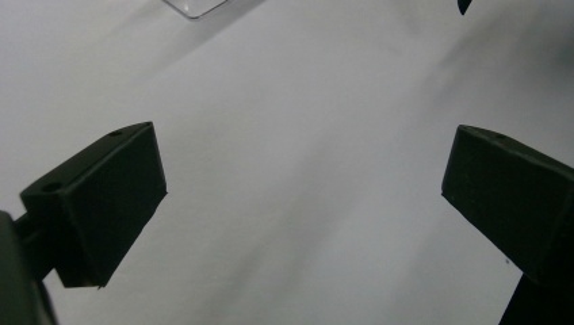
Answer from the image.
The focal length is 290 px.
Operator: Say how far the spot at (260, 76) is from the spot at (209, 211).
A. 11 centimetres B. 22 centimetres
Robot: A. 11 centimetres
Operator: what is distance of the spot at (209, 211) to the camera
A. 13 centimetres B. 18 centimetres
Robot: B. 18 centimetres
Operator: How big is the depth gap between the spot at (333, 19) and the spot at (248, 109)?
A. 15 centimetres B. 5 centimetres C. 8 centimetres
Robot: B. 5 centimetres
Operator: Compare the spot at (260, 76) with the spot at (326, 313): which one is closer to the camera?
A. the spot at (326, 313) B. the spot at (260, 76)
Robot: A. the spot at (326, 313)
Operator: I need the actual distance from the spot at (335, 232) to the spot at (248, 109), not the on-screen one.
A. 6 centimetres B. 11 centimetres
Robot: B. 11 centimetres
Operator: What distance separates the spot at (335, 232) from the camera?
A. 39 centimetres B. 26 centimetres C. 18 centimetres
Robot: C. 18 centimetres
Operator: Looking at this photo, what's the depth of the spot at (410, 229)?
A. 18 centimetres B. 30 centimetres
Robot: A. 18 centimetres
